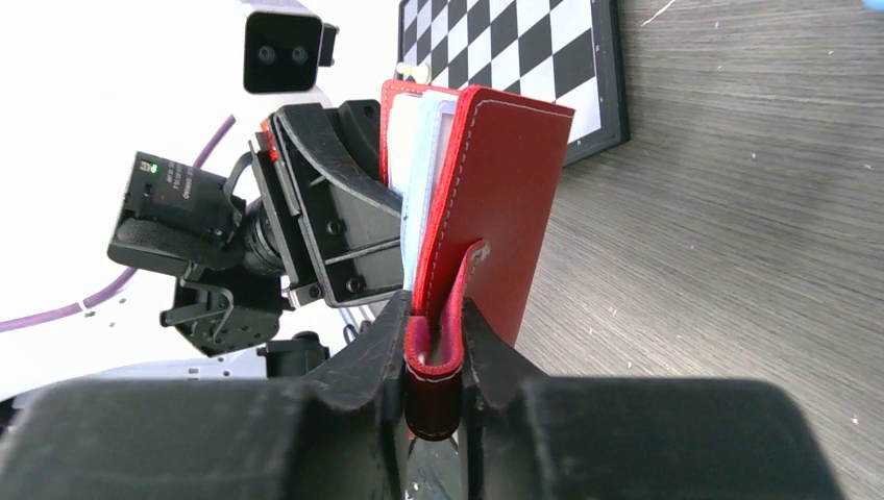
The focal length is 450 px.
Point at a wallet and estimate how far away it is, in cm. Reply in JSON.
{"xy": [486, 200], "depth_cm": 13.2}
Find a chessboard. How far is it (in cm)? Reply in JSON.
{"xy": [529, 47], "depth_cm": 34.4}
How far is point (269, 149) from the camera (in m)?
0.225
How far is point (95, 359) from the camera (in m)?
0.330
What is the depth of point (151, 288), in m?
0.326
